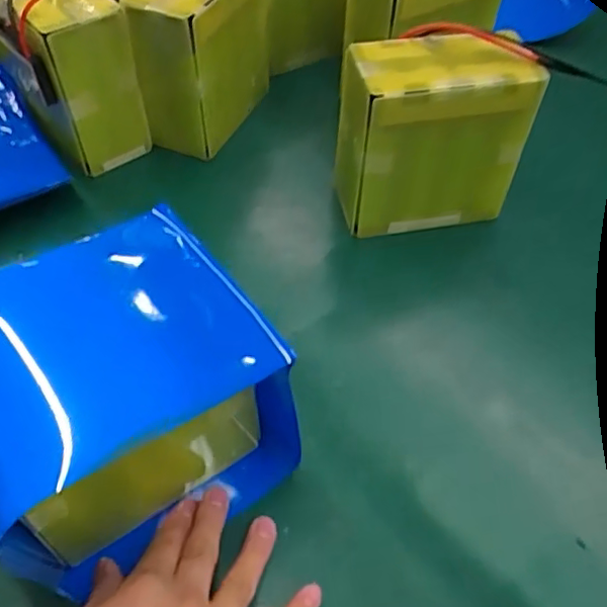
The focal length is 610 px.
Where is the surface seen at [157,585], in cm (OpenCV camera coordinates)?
(-7.3, 14.0, 30.3)

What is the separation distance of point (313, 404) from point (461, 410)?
127 mm

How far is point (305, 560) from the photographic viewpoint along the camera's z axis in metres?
0.376

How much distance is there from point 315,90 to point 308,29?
0.353 feet

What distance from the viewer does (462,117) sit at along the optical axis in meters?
0.465

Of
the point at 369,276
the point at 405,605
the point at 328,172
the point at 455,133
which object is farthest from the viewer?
the point at 328,172

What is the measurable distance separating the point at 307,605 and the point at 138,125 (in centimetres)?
40.6

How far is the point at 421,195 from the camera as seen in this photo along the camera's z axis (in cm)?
52.3

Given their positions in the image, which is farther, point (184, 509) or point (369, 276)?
point (369, 276)

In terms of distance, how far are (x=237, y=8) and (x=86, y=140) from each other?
19.0 cm

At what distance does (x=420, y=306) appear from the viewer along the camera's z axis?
1.711ft

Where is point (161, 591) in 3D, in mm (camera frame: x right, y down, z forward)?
(-70, 143, 301)

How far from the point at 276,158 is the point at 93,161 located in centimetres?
17.6

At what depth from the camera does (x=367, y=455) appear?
430mm

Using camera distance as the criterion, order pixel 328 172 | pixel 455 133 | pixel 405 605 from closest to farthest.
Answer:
pixel 405 605
pixel 455 133
pixel 328 172

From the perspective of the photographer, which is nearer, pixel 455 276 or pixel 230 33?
pixel 455 276

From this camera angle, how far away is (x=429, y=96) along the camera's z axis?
446 millimetres

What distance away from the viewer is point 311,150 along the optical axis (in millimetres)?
600

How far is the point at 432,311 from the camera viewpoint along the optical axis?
0.521m

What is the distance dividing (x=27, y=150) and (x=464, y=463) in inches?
19.26

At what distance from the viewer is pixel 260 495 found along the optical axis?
1.294 ft

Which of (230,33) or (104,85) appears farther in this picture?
(230,33)

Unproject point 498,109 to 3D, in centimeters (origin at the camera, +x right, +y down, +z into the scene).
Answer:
(14.9, -14.8, 46.5)
